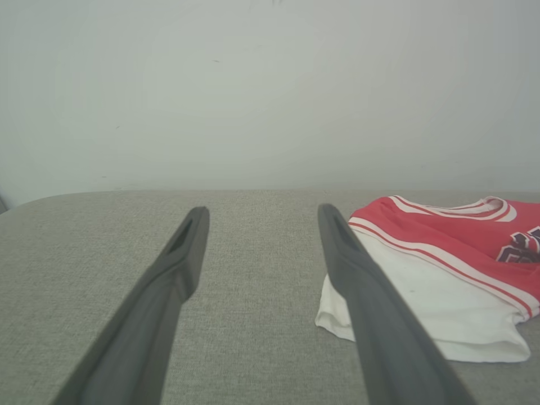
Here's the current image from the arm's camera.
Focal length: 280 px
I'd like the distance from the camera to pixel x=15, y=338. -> 7.8 in
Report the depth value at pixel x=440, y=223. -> 10.7 in
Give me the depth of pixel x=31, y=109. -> 20.5 in
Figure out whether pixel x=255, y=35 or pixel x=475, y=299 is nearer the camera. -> Pixel x=475, y=299
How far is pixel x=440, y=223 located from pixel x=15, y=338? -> 14.8 in
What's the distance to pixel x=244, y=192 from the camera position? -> 15.8 in
